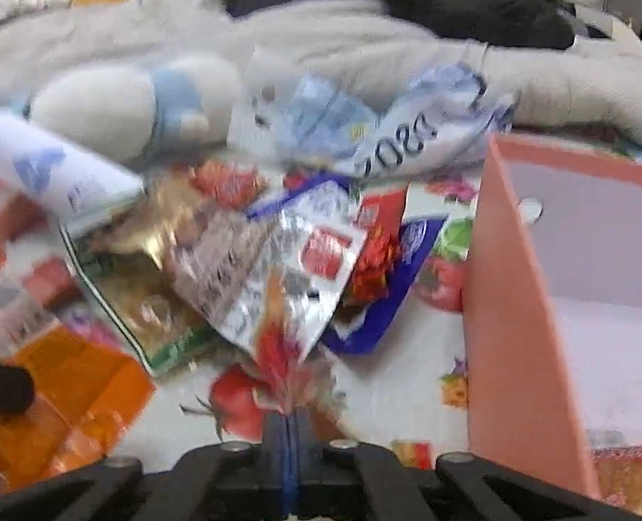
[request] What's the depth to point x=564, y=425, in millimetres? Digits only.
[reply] 134
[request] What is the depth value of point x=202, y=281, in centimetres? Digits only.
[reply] 30.8
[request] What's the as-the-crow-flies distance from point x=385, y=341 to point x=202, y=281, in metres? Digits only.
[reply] 0.120
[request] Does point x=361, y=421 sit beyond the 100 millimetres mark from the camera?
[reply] yep
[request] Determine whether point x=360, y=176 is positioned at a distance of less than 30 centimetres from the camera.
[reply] nope
